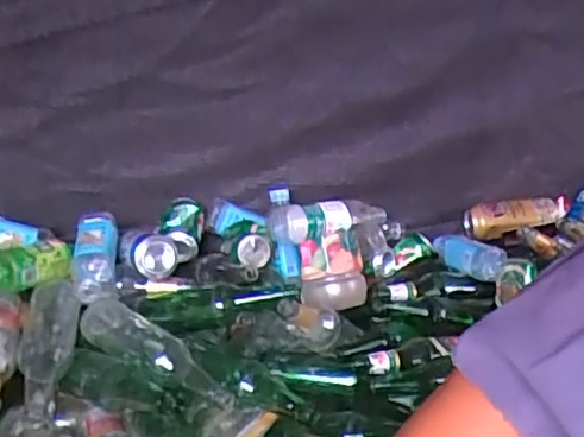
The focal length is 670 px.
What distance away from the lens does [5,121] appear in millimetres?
1065

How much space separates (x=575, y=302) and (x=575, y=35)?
1.05m

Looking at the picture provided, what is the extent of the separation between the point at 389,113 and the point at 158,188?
416 mm

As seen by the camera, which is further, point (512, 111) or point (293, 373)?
point (512, 111)

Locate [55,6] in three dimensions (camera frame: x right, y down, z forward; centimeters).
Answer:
(-34.2, -30.8, 99.6)

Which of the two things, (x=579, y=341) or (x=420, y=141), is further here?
(x=420, y=141)

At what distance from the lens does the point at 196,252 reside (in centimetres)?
109.9

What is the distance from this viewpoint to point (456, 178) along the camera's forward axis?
4.062 ft

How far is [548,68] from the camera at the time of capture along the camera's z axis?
3.880 feet

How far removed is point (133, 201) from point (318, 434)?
51.9 cm

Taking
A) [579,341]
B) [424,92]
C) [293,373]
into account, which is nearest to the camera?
[579,341]

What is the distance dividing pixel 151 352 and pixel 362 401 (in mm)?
322

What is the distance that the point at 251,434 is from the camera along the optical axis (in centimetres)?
92.5

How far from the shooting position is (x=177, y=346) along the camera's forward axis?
94.9cm

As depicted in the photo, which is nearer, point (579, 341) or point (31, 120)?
point (579, 341)

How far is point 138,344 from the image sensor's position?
974 mm

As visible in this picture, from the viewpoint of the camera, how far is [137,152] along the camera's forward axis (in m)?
1.12

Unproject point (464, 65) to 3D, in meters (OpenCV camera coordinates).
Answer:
(0.297, -0.264, 1.149)

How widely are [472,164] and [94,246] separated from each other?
2.222ft

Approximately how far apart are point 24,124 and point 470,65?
0.74 metres

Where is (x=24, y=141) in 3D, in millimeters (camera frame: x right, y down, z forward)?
(-419, -120, 1082)

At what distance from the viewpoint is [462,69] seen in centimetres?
115.4

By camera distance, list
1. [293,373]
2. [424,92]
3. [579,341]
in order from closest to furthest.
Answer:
[579,341] < [293,373] < [424,92]
